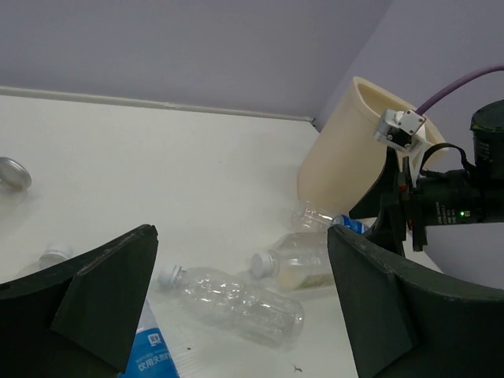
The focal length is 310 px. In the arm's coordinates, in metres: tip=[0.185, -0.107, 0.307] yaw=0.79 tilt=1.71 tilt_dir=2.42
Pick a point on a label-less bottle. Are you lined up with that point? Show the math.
Label-less bottle: at (237, 298)
Going straight down, the gripper lands: below the image
Offset right in the image: about 0.112 m
Offset up in the image: about 0.145 m
Image right, in the arm's axes = (cos(yaw), sin(yaw)) = (cos(0.79), sin(0.79)) = (0.704, 0.710)
Image up, in the arm's axes = (-sin(yaw), cos(yaw)) = (-0.710, 0.704)
Move = offset right * image right + offset up * image up = 0.112 * (0.704, 0.710) + 0.145 * (-0.710, 0.704) = (-0.024, 0.182) m
Target = tip + move = (0.185, -0.107) + (-0.024, 0.182) = (0.161, 0.075) m
Length of the move = sqrt((-0.024)^2 + 0.182^2) = 0.184 m
Lined up (within 0.02 m)? 0.184 >= 0.02, so no
